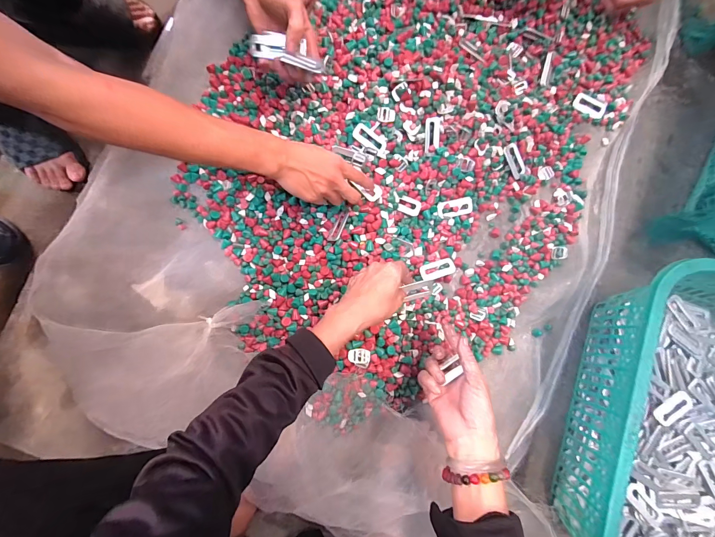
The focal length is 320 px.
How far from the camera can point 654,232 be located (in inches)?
21.22

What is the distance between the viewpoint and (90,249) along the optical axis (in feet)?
1.596

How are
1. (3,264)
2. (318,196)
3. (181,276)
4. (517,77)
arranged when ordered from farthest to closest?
(3,264)
(517,77)
(181,276)
(318,196)

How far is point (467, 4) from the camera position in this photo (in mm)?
558

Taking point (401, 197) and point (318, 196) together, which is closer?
point (318, 196)

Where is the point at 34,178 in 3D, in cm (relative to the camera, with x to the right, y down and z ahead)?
(-61.1, -17.0, 61.0)

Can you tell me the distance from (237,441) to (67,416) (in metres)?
0.393

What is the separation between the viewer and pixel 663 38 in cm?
56.0

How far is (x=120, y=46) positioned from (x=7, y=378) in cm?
80.6

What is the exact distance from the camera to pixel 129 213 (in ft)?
1.650

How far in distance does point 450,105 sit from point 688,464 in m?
0.663

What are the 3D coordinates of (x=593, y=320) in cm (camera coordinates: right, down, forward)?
(40.1, 8.9, 54.8)

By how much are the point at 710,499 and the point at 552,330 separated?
320mm

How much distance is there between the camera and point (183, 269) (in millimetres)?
501

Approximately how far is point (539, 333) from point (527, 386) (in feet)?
0.299

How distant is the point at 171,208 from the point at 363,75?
1.224ft

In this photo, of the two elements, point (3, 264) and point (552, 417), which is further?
point (3, 264)

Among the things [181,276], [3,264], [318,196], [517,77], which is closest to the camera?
[318,196]

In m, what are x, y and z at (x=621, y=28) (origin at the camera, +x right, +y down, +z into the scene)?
(0.466, -0.423, 0.568)

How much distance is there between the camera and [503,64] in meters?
0.552

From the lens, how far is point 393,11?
0.548 metres

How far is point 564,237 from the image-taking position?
0.555m

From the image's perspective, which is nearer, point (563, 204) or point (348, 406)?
point (348, 406)
